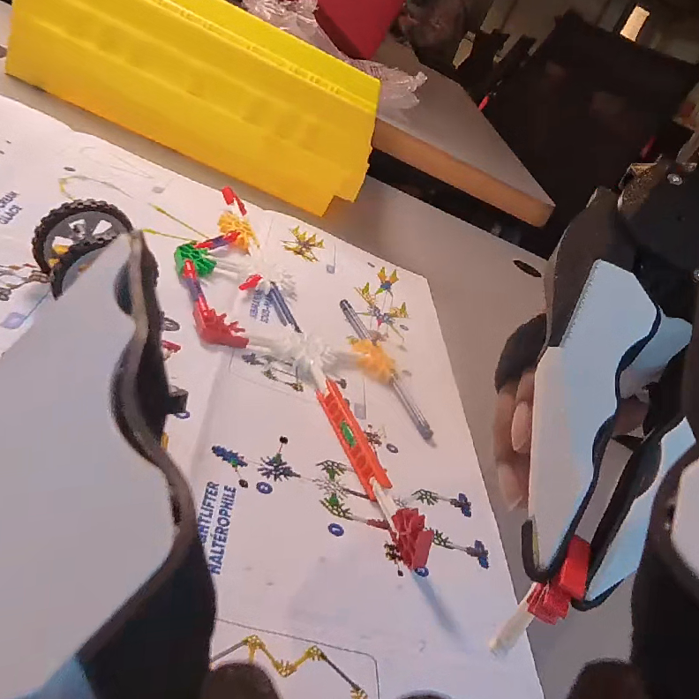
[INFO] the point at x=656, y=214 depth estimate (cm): 23.3
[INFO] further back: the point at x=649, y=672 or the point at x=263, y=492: point at x=263, y=492
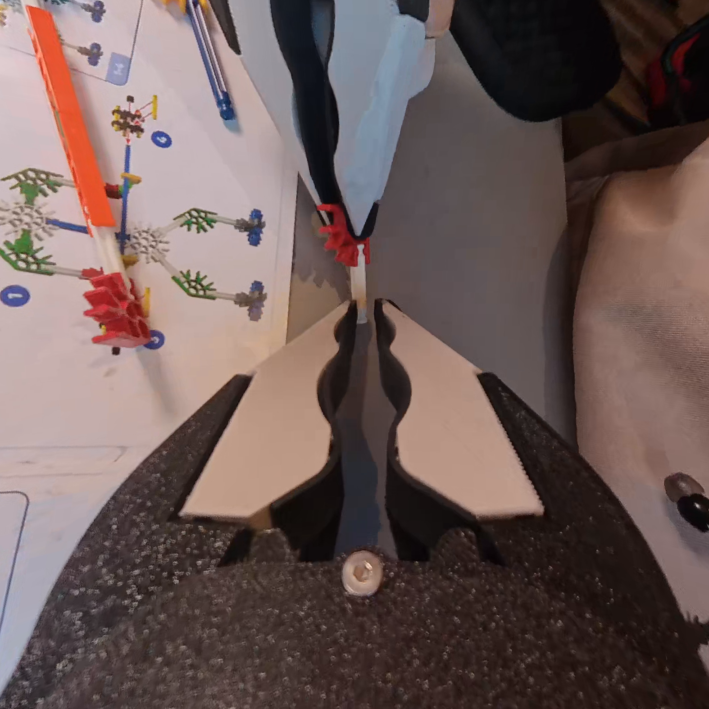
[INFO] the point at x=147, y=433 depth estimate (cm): 12.4
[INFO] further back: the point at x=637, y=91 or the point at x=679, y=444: point at x=637, y=91
